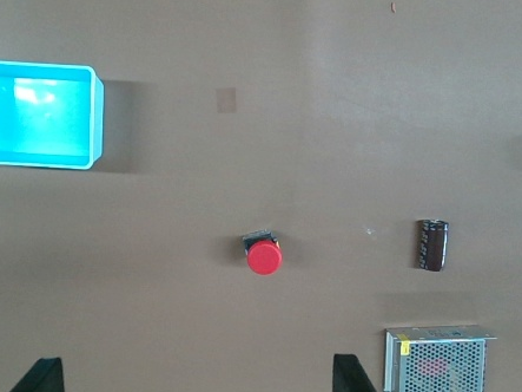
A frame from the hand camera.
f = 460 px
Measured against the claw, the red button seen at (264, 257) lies right.
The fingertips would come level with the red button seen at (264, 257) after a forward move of 13.5 inches.
